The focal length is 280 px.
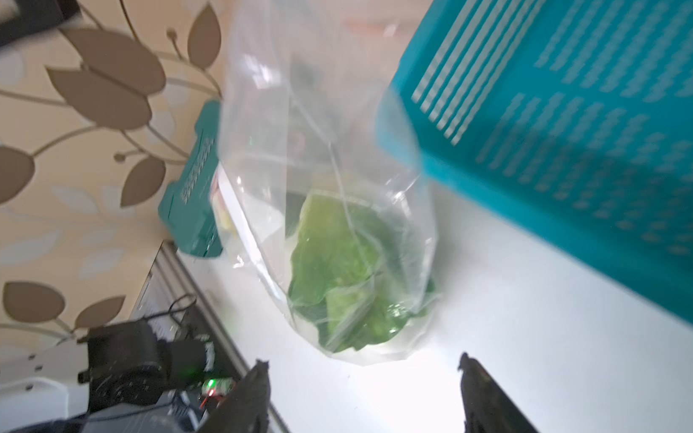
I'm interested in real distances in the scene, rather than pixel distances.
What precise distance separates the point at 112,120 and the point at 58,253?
0.838 feet

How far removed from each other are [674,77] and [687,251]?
12.1cm

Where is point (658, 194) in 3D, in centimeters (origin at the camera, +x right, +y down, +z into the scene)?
(22.1, -1.5, 19.0)

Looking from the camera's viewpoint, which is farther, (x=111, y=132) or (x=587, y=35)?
(x=111, y=132)

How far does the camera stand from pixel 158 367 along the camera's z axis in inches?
14.45

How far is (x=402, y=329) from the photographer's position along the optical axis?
236mm

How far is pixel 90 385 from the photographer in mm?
326

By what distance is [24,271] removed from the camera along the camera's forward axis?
1.761ft

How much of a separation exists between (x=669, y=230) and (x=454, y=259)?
148mm

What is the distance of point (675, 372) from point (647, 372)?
14 millimetres

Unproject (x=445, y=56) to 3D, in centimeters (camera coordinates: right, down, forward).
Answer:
(8.3, -12.4, 23.4)

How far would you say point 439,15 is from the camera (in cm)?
21.7

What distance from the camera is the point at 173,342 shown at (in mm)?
421

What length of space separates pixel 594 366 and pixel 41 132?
76.6 centimetres

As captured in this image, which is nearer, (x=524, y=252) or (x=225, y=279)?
(x=524, y=252)

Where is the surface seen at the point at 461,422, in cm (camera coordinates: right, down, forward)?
(9.8, 16.3, 23.5)

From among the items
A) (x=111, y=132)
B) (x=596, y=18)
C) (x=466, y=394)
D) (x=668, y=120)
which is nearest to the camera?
(x=466, y=394)

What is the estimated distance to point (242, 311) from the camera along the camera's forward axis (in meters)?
0.44

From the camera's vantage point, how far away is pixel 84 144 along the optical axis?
52.3cm

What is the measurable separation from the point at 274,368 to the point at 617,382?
1.145 ft

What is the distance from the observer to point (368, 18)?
0.41m

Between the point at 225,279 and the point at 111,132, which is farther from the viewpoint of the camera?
the point at 111,132

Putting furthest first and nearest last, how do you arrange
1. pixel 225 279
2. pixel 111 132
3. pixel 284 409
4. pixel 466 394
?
1. pixel 111 132
2. pixel 225 279
3. pixel 284 409
4. pixel 466 394
